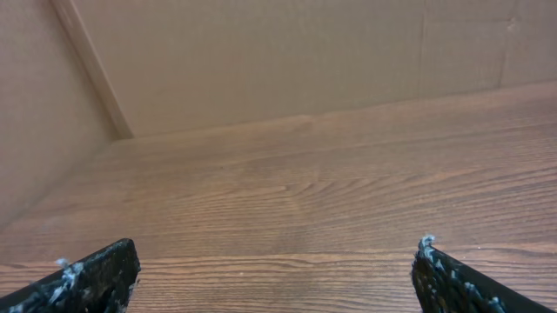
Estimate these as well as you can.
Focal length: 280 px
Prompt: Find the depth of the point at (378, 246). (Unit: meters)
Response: Approximately 0.291 m.

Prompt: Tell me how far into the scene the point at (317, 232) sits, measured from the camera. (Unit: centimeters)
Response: 32.4 cm from the camera.

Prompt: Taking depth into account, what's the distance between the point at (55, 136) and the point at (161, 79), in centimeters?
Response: Close to 24.9 cm.

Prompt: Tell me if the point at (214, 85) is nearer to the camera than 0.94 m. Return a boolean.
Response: True

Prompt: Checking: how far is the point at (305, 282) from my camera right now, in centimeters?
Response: Estimated at 27.4 cm.

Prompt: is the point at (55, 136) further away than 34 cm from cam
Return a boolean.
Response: True

